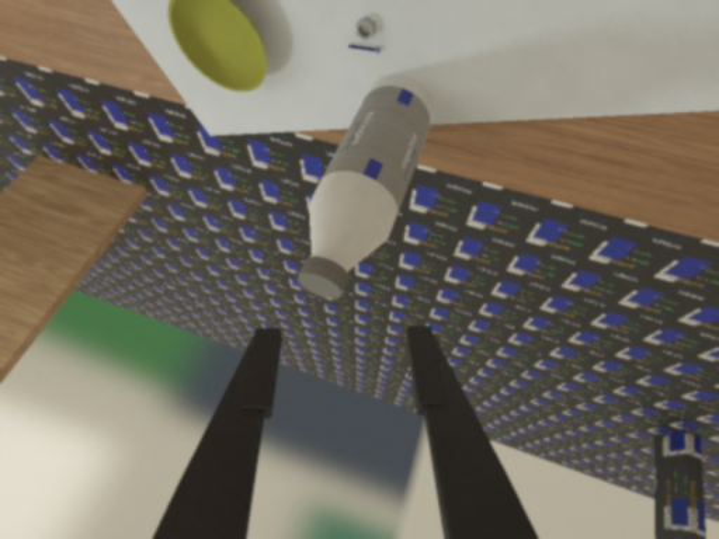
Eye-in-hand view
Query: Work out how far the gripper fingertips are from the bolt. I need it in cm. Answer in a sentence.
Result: The fingertips are 25.2 cm from the bolt.
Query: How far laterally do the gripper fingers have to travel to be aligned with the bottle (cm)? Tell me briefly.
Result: 1.5 cm right.
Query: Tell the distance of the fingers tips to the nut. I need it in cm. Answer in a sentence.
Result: I'd put it at 24.4 cm.
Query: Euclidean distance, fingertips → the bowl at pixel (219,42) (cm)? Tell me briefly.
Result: My estimate: 31.9 cm.
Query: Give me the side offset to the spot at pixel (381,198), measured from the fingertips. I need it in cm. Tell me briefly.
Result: 2.5 cm right or so.
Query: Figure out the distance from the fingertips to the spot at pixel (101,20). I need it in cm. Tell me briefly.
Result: Something like 41.7 cm.
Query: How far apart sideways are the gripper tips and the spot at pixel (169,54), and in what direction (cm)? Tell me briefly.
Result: Something like 16.2 cm left.
